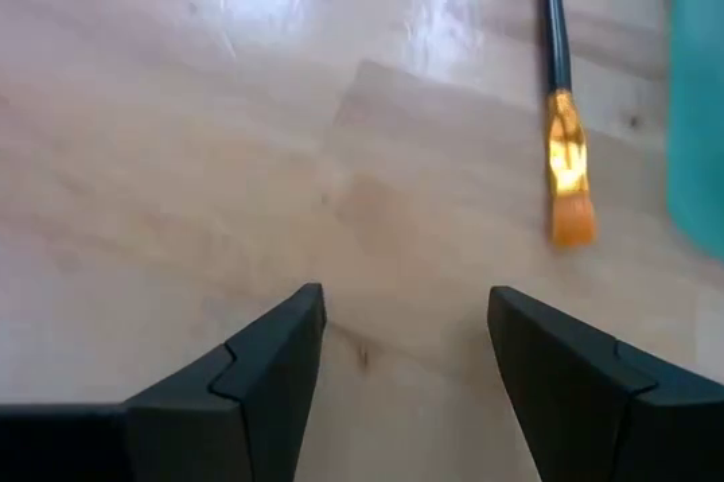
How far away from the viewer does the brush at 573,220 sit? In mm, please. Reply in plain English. The distance between the lens and the brush at 573,220 is 118 mm.
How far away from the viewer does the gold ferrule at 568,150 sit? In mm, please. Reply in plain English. The distance between the lens and the gold ferrule at 568,150 is 124 mm.
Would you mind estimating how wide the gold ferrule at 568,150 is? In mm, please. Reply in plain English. A gripper closing on the gold ferrule at 568,150 needs an opening of about 10 mm.
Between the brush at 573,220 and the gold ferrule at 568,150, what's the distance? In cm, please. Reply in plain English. The 3D distance between the brush at 573,220 and the gold ferrule at 568,150 comes to 2.1 cm.
